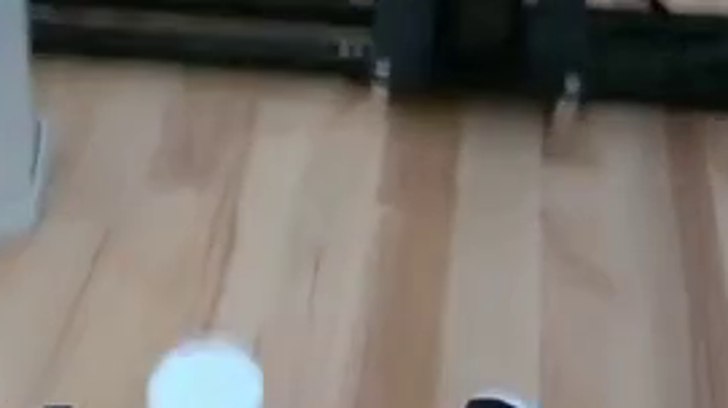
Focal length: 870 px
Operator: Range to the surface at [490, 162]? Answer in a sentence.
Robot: In camera coordinates, the surface at [490, 162] has a depth of 51.9 cm.
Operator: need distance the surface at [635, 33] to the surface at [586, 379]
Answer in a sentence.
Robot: The surface at [635, 33] and the surface at [586, 379] are 25.2 cm apart.
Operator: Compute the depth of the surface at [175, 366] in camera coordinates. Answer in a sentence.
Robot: The z-distance from the camera to the surface at [175, 366] is 33.2 cm.
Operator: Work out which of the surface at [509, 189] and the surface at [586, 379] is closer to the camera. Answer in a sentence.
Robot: Checking the surface at [509, 189] against the surface at [586, 379], the one with less depth is the surface at [586, 379].
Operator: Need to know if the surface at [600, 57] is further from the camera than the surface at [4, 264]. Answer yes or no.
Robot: Yes.
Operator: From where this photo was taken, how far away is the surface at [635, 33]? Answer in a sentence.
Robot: In camera coordinates, the surface at [635, 33] has a depth of 58.3 cm.
